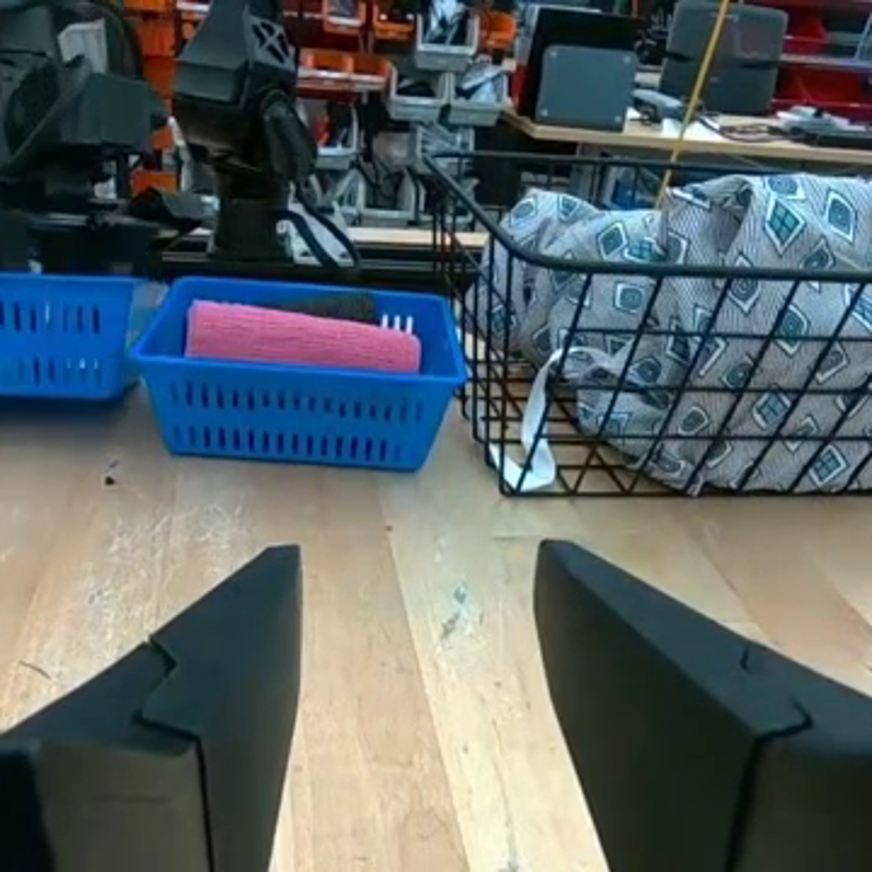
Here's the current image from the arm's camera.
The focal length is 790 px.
Input: How far forward is the blue tray @ (x=291, y=412), measured from the fingertips along where the gripper points?
Output: 24.6 cm
Input: My fingers vs the blue tray @ (x=291, y=412): how far apart, left to right?
Output: left 3.5 cm
